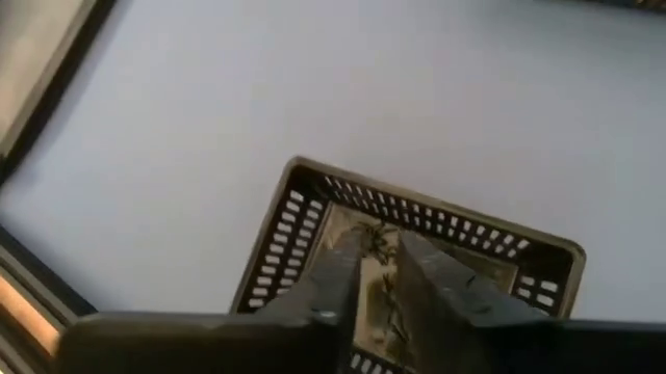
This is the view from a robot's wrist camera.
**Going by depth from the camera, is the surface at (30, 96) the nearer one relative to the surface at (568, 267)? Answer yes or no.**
No.

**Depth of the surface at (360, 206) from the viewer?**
22.3 cm.

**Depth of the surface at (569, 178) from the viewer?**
20.3 cm.

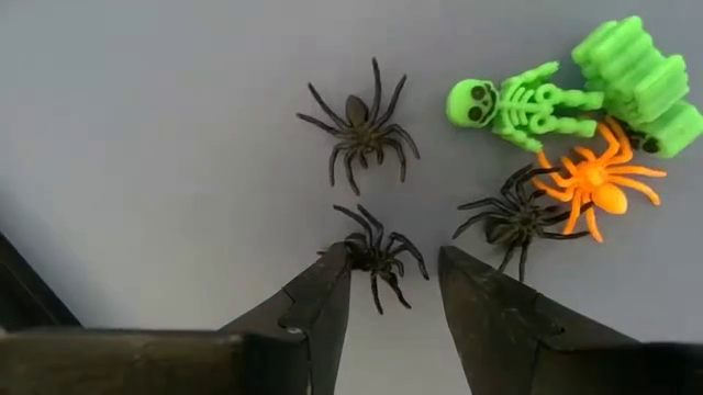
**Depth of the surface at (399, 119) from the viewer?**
9.7 cm.

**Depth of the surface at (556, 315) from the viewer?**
6.2 cm.

